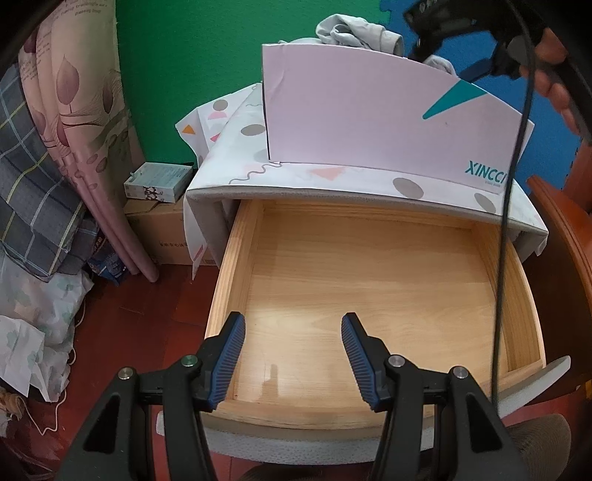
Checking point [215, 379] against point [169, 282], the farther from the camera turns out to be point [169, 282].
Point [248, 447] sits 8.7 centimeters from the camera.
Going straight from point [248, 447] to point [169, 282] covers 57.4 centimeters.
